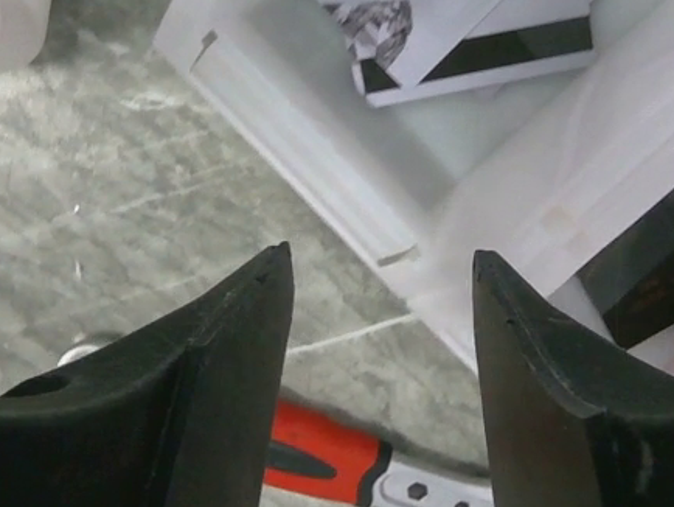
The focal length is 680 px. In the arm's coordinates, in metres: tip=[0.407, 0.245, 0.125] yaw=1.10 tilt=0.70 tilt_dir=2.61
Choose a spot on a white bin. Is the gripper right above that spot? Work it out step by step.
White bin: pixel (522, 173)
Going straight down, the gripper lands at: (376, 199)
Offset right in the picture ≈ 0.048 m
Offset up in the picture ≈ 0.007 m
Picture right, in the arm's axes = (cos(yaw), sin(yaw)) = (cos(1.10), sin(1.10)) = (0.454, 0.891)
Picture up, in the arm's axes = (-sin(yaw), cos(yaw)) = (-0.891, 0.454)
Move = offset right · picture right + offset up · picture up = 0.048 · (0.454, 0.891) + 0.007 · (-0.891, 0.454) = (0.016, 0.046) m
Goal = tip + move = (0.407, 0.245) + (0.016, 0.046) = (0.423, 0.291) m
Length of the move = √(0.016² + 0.046²) = 0.049 m
Lined up (within 0.02 m)? 0.049 ≥ 0.02, so no
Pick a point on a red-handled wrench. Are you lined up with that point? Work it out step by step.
Red-handled wrench: pixel (331, 464)
Going straight down, the gripper lands at: (376, 199)
Offset right in the picture ≈ -0.018 m
Offset up in the picture ≈ -0.114 m
Picture right, in the arm's axes = (cos(yaw), sin(yaw)) = (cos(1.10), sin(1.10)) = (0.454, 0.891)
Picture up, in the arm's axes = (-sin(yaw), cos(yaw)) = (-0.891, 0.454)
Move = offset right · picture right + offset up · picture up = -0.018 · (0.454, 0.891) + (-0.114) · (-0.891, 0.454) = (0.093, -0.068) m
Goal = tip + move = (0.407, 0.245) + (0.093, -0.068) = (0.500, 0.177) m
Length of the move = √(0.093² + (-0.068)²) = 0.115 m
Lined up (within 0.02 m)? 0.115 ≥ 0.02, so no
